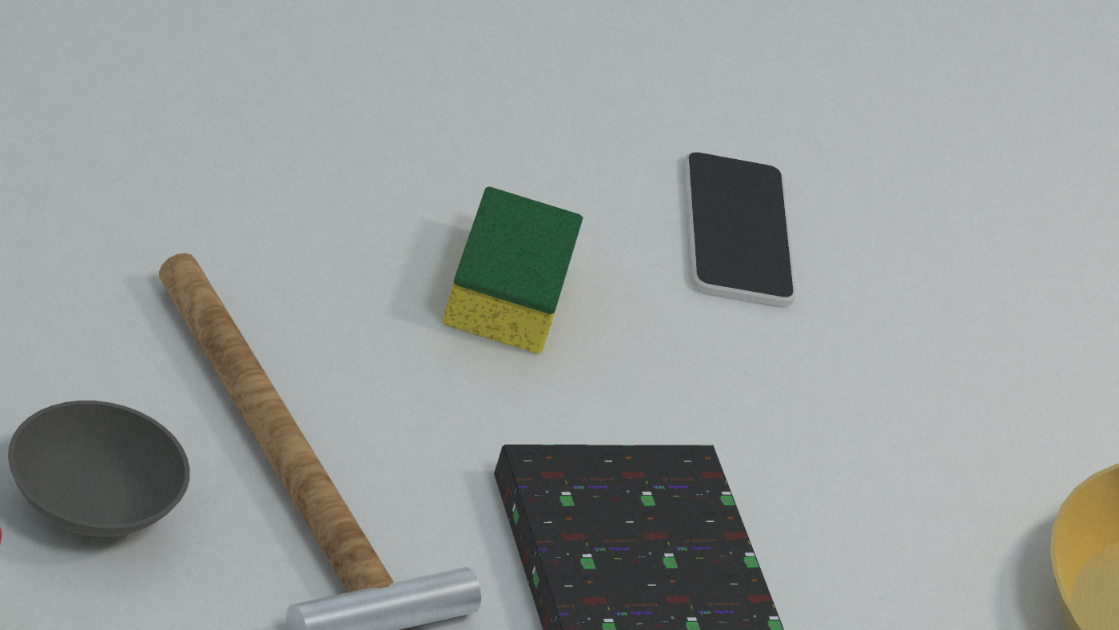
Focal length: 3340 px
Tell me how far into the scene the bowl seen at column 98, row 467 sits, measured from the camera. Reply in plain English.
The distance from the camera to the bowl seen at column 98, row 467 is 1.92 m.

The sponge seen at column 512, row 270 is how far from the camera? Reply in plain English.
In camera coordinates, the sponge seen at column 512, row 270 has a depth of 2.08 m.

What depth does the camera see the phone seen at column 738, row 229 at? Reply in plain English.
Measured from the camera, the phone seen at column 738, row 229 is 2.22 m away.

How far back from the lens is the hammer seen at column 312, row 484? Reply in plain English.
The distance from the camera to the hammer seen at column 312, row 484 comes out to 1.92 m.

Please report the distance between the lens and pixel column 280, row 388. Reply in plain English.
Looking through the camera, pixel column 280, row 388 is about 2.01 m away.

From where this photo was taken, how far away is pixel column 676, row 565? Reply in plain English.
The depth of pixel column 676, row 565 is 1.94 m.

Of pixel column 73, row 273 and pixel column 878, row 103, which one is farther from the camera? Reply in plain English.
Of pixel column 878, row 103 and pixel column 73, row 273, the camera is farther from pixel column 878, row 103.

